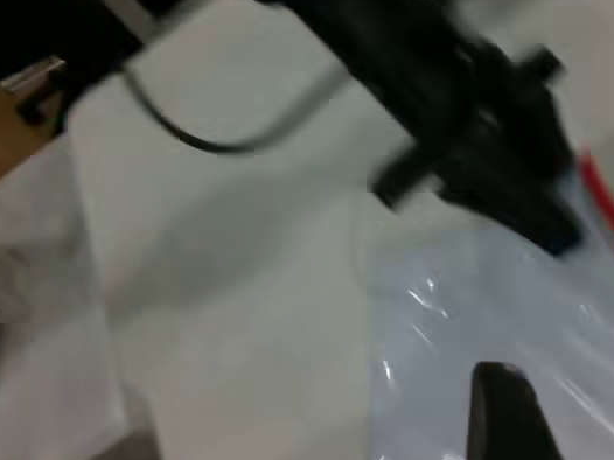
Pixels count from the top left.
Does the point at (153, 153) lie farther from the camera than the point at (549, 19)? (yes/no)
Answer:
yes
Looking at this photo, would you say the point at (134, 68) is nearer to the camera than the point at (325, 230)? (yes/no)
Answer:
no
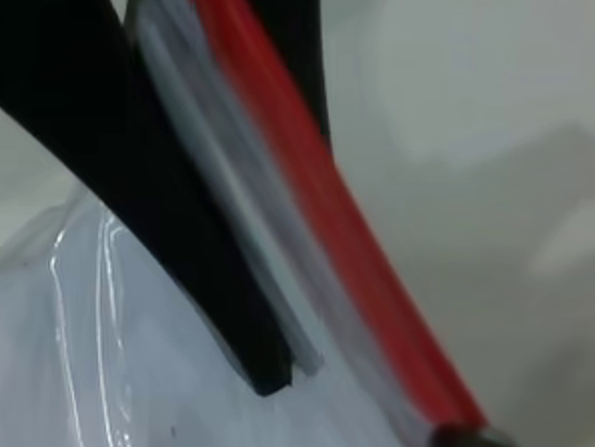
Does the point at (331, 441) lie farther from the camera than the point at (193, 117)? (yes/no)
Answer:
yes
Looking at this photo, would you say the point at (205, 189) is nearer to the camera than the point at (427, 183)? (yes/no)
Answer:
yes
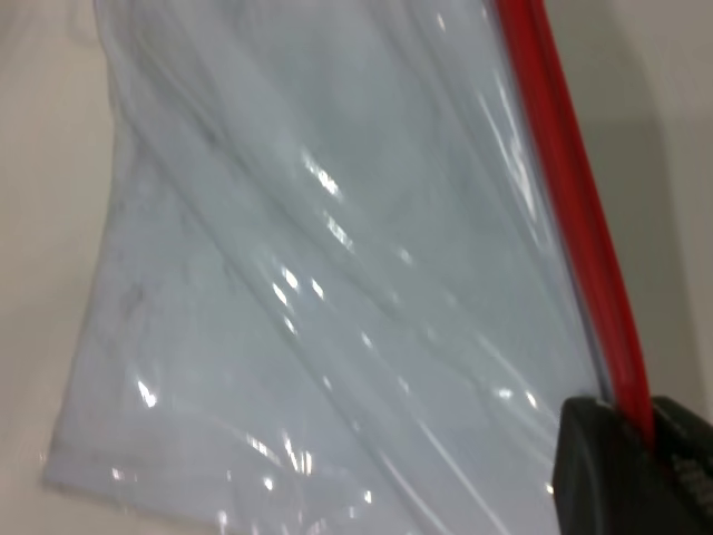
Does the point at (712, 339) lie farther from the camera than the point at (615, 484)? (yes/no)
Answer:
yes
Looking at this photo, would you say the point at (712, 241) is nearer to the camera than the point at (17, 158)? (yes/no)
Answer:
yes
